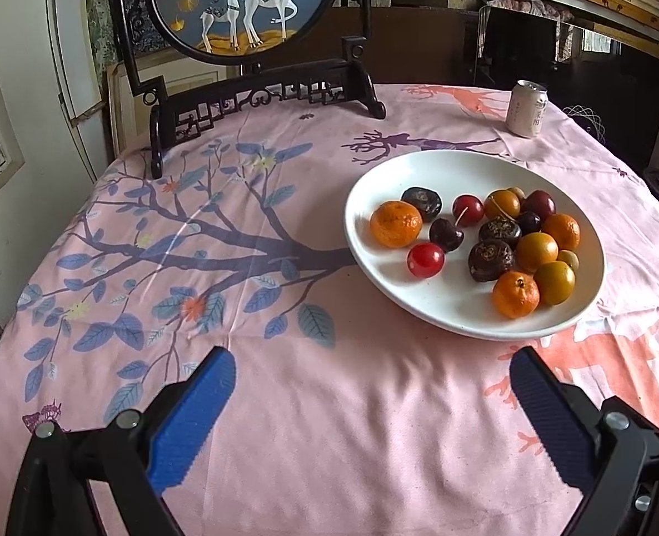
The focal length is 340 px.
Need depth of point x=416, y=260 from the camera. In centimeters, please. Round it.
approx. 26 centimeters
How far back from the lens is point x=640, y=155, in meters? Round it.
approx. 1.01 meters
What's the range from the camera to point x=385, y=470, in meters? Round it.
approx. 0.18 meters
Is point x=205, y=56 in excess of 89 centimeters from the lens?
no
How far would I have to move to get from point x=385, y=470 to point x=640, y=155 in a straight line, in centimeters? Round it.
approx. 173 centimeters
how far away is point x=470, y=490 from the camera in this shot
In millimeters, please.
approx. 167 millimeters
